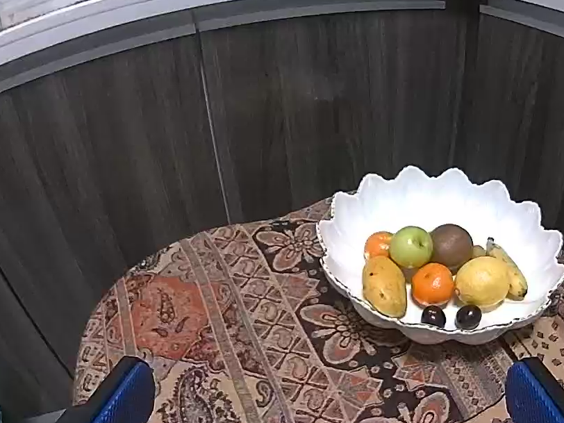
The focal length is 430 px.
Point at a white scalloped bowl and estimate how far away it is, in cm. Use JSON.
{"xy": [533, 246], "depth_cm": 47.6}
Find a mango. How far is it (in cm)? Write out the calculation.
Position in the image: (384, 285)
Edges: (363, 286), (406, 288)
Span in pixels = √((406 - 363)² + (288 - 286)²) = 43 px
Physical span ≈ 4.6 cm
Distance = focal length · physical span / span in pixels = 430 · 4.6 / 43 = 46.0 cm
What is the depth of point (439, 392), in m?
0.382
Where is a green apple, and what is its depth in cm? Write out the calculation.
Position in the image: (410, 244)
Edges: (392, 259), (431, 236)
Span in pixels = √((431 - 392)² + (259 - 236)²) = 45 px
Physical span ≈ 4.9 cm
Distance = focal length · physical span / span in pixels = 430 · 4.9 / 45 = 46.8 cm
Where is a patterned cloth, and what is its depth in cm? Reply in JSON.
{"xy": [280, 392], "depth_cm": 38.6}
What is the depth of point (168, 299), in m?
0.481
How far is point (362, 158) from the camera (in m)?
0.720
